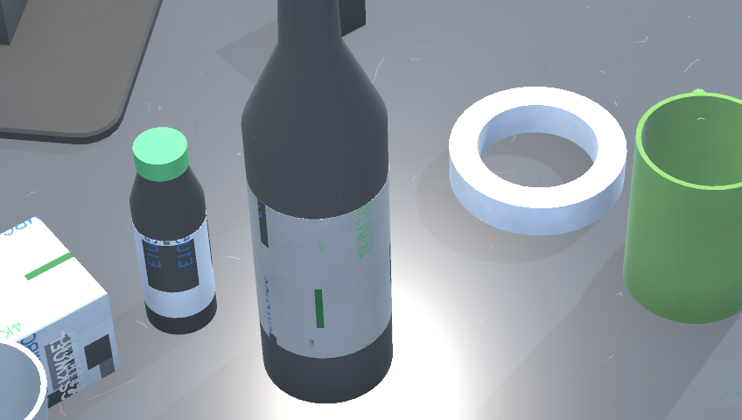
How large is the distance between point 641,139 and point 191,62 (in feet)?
1.156

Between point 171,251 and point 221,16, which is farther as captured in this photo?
point 221,16

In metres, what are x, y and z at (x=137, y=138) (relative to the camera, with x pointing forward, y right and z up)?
(1.105, -0.129, 0.039)

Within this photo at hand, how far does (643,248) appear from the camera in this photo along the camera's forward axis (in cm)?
115.7

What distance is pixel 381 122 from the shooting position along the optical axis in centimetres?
102.6

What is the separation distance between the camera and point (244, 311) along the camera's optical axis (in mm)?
1192

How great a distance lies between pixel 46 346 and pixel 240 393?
11.5 cm

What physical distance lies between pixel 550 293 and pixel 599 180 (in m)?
0.082

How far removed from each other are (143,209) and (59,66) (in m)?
0.258

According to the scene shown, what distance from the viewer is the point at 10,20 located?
1.351 m

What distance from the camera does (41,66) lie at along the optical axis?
4.391 ft

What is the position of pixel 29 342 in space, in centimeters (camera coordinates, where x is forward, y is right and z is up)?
(109.9, -18.8, -7.3)

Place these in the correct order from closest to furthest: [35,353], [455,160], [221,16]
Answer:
[35,353] → [455,160] → [221,16]

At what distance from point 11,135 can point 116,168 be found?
0.247ft

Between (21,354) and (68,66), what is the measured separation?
13.32 inches

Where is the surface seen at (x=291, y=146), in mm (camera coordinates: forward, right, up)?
(1006, -40, 32)

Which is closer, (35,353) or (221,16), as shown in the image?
(35,353)

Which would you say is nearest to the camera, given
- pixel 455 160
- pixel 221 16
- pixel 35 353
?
pixel 35 353

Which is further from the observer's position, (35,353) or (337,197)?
(35,353)

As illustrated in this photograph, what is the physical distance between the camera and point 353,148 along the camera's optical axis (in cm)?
101.1

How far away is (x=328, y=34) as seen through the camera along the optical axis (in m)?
0.980

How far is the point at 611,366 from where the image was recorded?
1.155 metres

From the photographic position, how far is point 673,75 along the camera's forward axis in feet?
4.373
